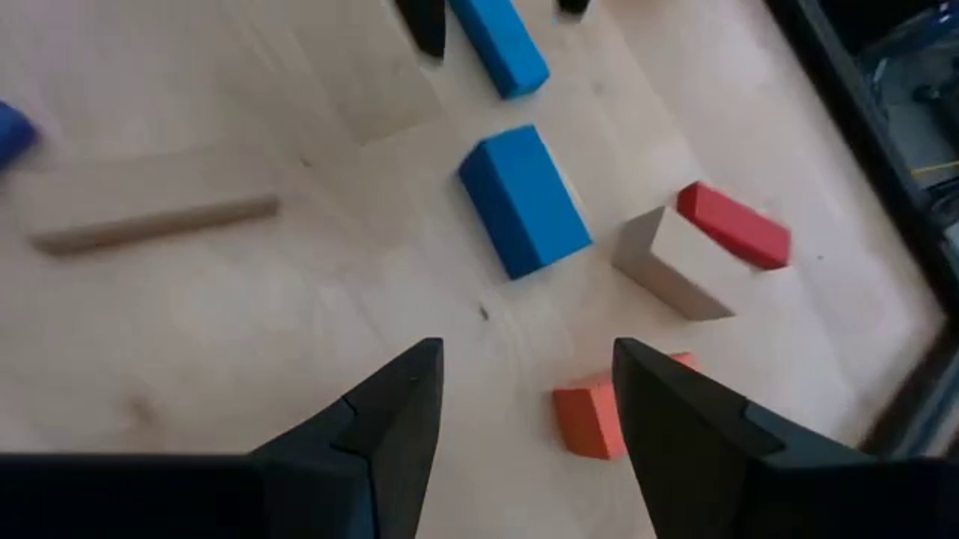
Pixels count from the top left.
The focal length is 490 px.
To drop the tan block @ (675,267) out of the shot soonest, which way should the camera pan, left or right? Left
Would the orange block @ (598,419) have a smaller row number than the red block @ (734,225) in an image array where row 0 is the top? No
Cropping away the half of the image with the tan block @ (675,267), which half would be kept, right or left? Left
Turning the photo upside down by flipping it top to bottom, on which side would the red block @ (734,225) appear, left or right? Right
